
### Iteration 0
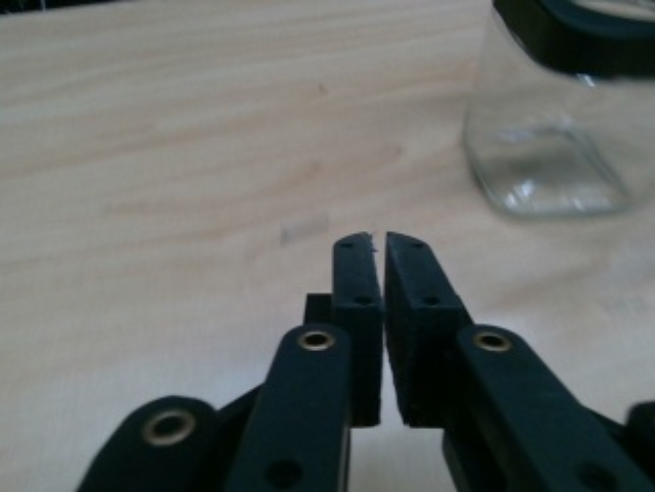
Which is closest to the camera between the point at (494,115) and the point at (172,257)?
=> The point at (172,257)
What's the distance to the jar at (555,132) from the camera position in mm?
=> 234 millimetres
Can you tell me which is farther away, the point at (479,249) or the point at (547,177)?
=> The point at (547,177)

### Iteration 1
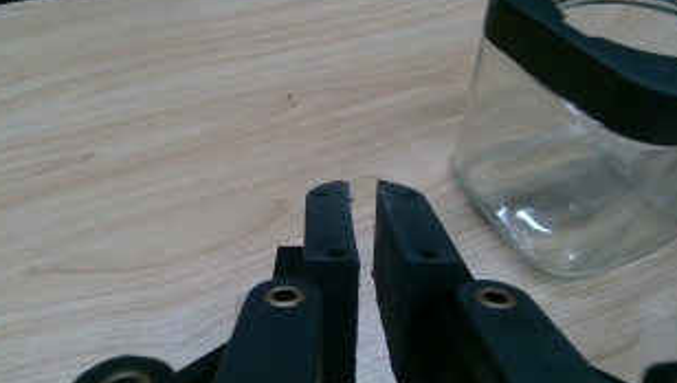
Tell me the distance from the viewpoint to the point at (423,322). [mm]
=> 76 millimetres
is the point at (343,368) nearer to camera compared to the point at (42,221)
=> Yes

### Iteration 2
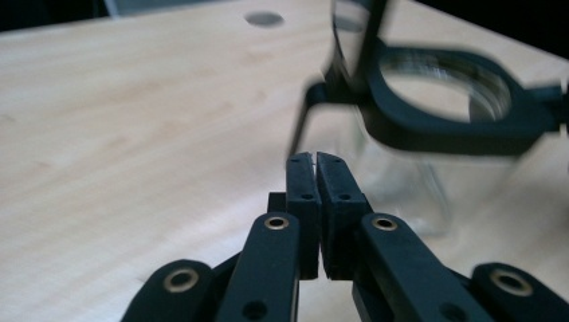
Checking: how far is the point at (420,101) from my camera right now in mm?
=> 266 millimetres
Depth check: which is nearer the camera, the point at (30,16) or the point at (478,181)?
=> The point at (478,181)
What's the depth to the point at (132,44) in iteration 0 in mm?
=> 303 millimetres
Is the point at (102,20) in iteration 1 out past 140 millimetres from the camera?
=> Yes
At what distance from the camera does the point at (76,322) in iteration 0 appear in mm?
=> 163 millimetres
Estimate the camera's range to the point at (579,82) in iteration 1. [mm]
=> 124 millimetres
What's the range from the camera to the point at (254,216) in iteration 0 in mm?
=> 197 millimetres
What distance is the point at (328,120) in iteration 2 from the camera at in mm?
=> 240 millimetres
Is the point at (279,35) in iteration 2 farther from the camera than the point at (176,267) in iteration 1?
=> Yes
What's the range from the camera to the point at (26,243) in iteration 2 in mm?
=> 156 millimetres
